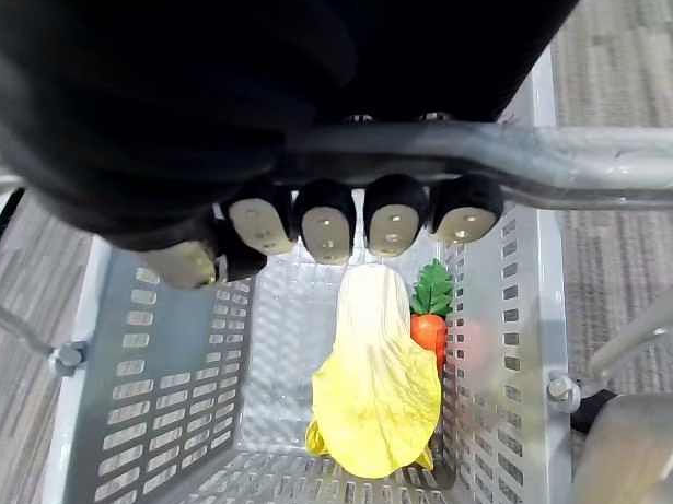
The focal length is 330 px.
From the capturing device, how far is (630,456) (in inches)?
4.11

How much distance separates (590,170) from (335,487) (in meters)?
0.288

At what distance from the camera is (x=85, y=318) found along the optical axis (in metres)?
0.181

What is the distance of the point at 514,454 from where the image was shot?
17.4 cm

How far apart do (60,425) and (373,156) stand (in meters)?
0.214

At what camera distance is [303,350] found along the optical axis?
347mm

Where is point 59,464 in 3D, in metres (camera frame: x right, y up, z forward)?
(-0.145, -0.111, 0.162)

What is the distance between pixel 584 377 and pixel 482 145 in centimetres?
12.1

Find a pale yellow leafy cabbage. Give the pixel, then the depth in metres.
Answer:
(373,390), 0.274 metres

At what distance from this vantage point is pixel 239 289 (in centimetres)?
35.4

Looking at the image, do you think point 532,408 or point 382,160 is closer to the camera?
point 382,160

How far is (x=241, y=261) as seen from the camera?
0.312 feet

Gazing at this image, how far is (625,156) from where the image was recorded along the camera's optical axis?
0.244 feet

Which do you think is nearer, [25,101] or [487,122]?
[25,101]

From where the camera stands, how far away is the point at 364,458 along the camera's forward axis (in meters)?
0.259

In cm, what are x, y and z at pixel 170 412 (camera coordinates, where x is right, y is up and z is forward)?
(-12.7, -12.3, 24.3)

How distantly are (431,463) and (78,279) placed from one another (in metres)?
1.052

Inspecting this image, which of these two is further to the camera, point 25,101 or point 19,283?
point 19,283
